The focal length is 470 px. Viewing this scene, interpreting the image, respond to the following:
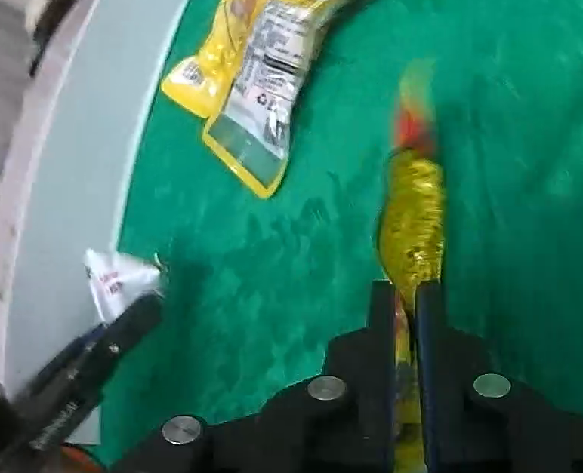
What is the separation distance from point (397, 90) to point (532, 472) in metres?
0.161

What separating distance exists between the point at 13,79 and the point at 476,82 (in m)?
3.372

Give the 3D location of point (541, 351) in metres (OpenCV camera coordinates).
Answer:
(0.070, 0.036, 0.119)

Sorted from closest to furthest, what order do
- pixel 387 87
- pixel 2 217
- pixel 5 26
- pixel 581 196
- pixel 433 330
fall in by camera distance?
1. pixel 433 330
2. pixel 581 196
3. pixel 387 87
4. pixel 2 217
5. pixel 5 26

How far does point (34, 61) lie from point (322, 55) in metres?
1.937

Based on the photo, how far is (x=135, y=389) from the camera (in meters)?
0.297

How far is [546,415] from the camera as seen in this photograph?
0.066 m

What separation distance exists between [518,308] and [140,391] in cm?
24.9

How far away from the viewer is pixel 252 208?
0.780 feet

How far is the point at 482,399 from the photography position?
0.074m

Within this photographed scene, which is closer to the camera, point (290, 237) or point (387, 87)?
point (387, 87)

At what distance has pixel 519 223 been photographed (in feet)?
0.435

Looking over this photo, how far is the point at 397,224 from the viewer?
5.42 inches

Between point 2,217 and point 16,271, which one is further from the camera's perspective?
point 2,217

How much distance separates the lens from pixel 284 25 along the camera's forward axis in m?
0.225

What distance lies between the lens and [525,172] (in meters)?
0.134

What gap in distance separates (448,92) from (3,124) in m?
3.322

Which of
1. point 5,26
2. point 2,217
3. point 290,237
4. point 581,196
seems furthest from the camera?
point 5,26

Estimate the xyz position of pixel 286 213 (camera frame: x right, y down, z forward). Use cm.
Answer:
(-0.2, -1.0, 21.7)

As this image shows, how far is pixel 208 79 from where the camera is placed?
0.304m

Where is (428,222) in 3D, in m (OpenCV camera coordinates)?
(0.040, -0.004, 0.134)

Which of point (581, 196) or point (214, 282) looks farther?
point (214, 282)

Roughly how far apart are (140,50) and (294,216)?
13.37 inches
